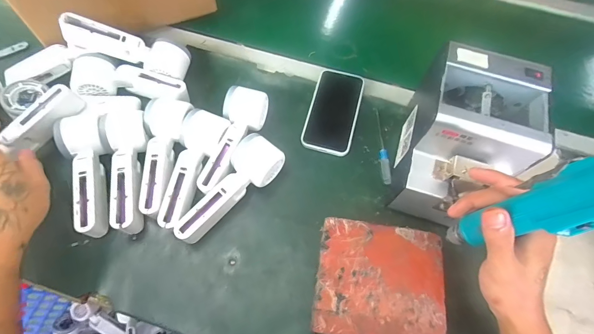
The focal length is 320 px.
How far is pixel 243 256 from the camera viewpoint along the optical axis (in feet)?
1.36

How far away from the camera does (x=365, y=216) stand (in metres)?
0.44

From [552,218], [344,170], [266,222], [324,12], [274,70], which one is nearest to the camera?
[552,218]

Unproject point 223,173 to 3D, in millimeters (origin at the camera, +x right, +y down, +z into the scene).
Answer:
(-97, 9, 427)

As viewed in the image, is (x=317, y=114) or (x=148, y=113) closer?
(x=148, y=113)

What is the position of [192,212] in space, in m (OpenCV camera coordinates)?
(-0.129, 0.056, 0.399)

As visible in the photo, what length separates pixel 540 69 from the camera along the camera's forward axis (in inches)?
14.79

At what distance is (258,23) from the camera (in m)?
1.26

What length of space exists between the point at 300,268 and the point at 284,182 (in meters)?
0.12

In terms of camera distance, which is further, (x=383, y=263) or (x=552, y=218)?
(x=383, y=263)

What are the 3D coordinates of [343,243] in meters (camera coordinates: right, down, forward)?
(0.056, 0.092, 0.389)

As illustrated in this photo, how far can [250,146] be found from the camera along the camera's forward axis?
1.445 feet

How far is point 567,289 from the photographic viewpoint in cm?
41.6

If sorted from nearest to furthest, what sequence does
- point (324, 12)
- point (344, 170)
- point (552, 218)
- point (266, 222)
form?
point (552, 218) → point (266, 222) → point (344, 170) → point (324, 12)

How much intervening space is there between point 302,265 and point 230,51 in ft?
1.26

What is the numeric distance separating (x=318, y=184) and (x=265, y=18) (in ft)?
3.22

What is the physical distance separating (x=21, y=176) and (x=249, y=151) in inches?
9.64

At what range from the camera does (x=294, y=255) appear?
42.2 centimetres

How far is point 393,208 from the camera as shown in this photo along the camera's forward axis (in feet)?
1.50

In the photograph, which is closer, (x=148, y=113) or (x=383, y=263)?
(x=383, y=263)

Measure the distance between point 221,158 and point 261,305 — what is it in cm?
19.3

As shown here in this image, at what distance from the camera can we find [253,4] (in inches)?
47.91

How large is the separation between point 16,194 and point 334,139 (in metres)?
0.38
